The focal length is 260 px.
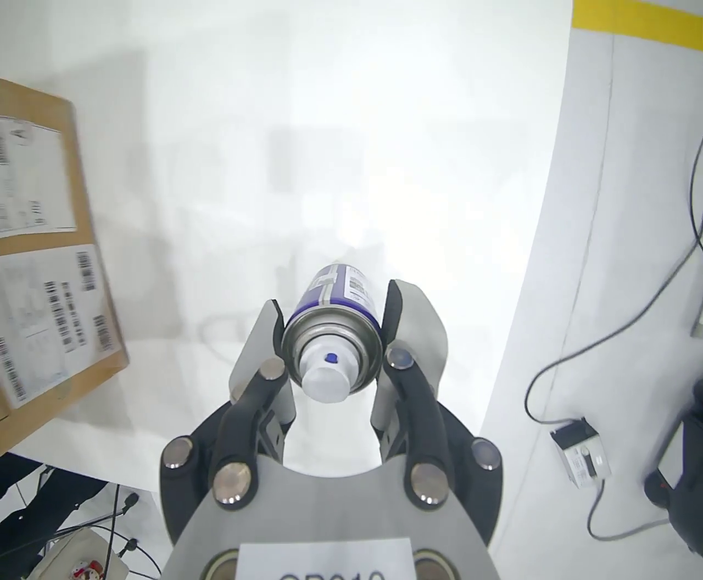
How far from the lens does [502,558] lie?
3.633 ft

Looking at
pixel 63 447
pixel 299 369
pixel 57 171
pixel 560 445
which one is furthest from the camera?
pixel 560 445

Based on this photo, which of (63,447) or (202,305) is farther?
(63,447)

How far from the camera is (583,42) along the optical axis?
55.0 cm

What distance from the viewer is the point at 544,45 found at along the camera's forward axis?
0.507 ft

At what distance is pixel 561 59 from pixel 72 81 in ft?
1.163

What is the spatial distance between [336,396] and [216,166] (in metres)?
0.188

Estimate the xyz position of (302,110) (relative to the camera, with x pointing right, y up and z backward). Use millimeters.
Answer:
(-29, 120, -178)

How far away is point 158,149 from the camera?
193 mm

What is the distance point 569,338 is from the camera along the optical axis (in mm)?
755

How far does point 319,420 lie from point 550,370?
0.857 metres

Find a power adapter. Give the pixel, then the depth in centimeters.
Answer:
(582,456), 82.4 centimeters

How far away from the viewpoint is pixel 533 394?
0.820 meters

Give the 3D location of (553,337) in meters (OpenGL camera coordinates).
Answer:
(0.614, -0.150, -0.759)

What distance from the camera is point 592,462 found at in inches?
32.53

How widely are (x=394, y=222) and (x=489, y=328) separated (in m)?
0.115

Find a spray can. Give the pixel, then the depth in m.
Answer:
[335,323], 0.097 m

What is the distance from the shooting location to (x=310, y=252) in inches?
8.09
